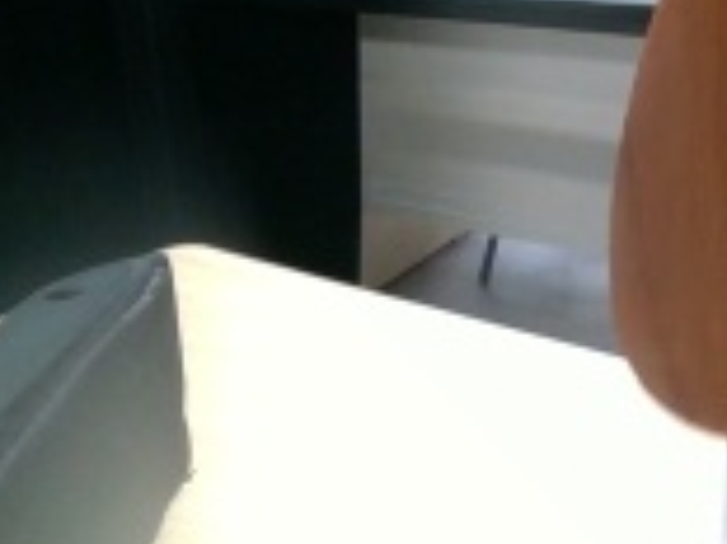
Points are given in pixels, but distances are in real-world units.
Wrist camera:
Query: Distance from the spot at pixel (x=194, y=194) to the spot at pixel (x=133, y=204)?
Result: 16 centimeters.
Query: Distance from the spot at pixel (x=114, y=208) to the spot at pixel (x=696, y=260)?
Result: 180 centimeters.
Query: Distance from the spot at pixel (x=236, y=396) to the spot at pixel (x=485, y=147)?
Result: 142 centimeters.
